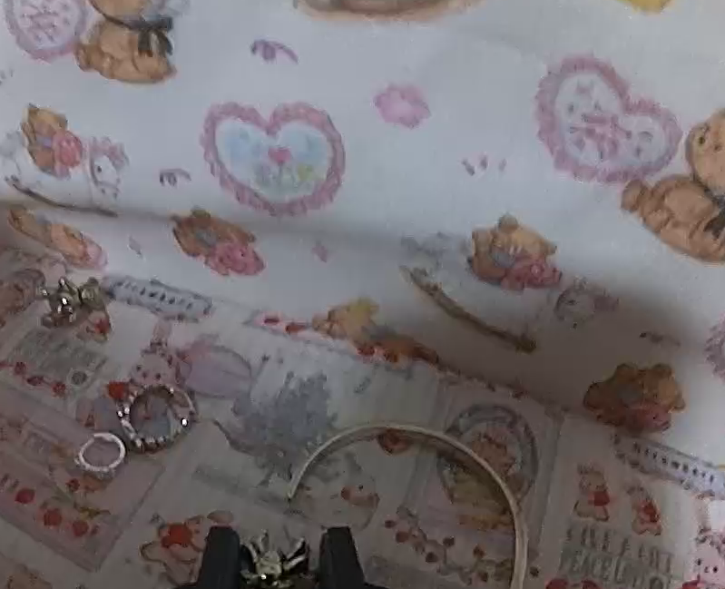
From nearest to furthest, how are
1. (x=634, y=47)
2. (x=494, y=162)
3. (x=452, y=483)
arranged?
(x=634, y=47)
(x=494, y=162)
(x=452, y=483)

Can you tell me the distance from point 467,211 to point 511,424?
0.206 feet

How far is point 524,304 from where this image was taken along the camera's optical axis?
0.135 m

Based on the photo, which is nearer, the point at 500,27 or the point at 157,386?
the point at 500,27

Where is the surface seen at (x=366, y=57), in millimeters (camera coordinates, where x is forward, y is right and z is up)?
(105, 2, 48)

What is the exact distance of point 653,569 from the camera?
11.9cm

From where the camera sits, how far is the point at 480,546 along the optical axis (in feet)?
0.404

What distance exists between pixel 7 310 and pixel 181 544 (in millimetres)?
112

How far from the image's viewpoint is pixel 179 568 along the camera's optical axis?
0.112 meters

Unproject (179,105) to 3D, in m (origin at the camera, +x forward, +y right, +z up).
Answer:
(0.125, -0.042, 0.047)

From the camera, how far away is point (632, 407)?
0.472 feet

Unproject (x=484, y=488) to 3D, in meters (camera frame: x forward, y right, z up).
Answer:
(0.135, 0.033, -0.049)

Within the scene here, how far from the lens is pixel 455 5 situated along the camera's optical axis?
93mm

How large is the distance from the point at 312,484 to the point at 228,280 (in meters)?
0.070

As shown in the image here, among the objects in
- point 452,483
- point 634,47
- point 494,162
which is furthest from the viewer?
point 452,483

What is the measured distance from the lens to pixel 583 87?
95 millimetres

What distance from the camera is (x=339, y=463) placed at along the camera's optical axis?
0.138 meters

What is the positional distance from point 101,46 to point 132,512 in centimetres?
11.7

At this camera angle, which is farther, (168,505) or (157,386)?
(157,386)

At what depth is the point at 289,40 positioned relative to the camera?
0.352 ft

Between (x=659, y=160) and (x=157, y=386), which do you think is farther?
(x=157, y=386)

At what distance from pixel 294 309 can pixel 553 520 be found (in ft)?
0.316

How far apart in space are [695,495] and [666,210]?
3.43 inches
